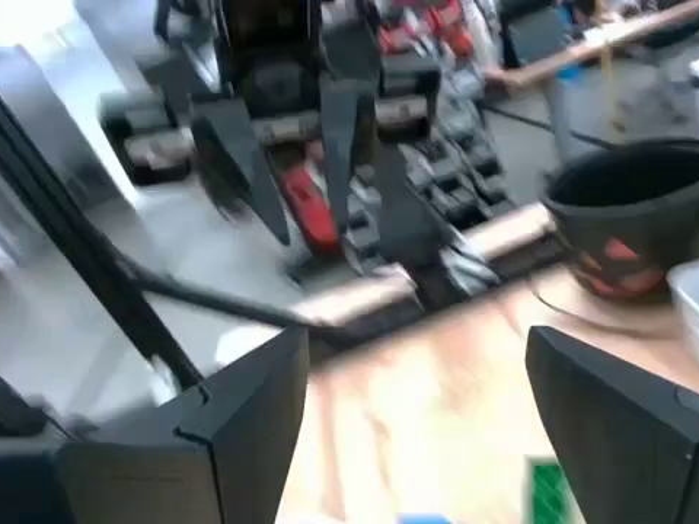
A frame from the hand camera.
Prompt: Would the hand remain short of the black pot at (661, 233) following a 0.2 metres forward move along its axis? Return a boolean.
Response: true

Prompt: Which way is the black pot from the fingertips, left or right, and how far, in m? Round it. Count right as positive.
Response: +0.27

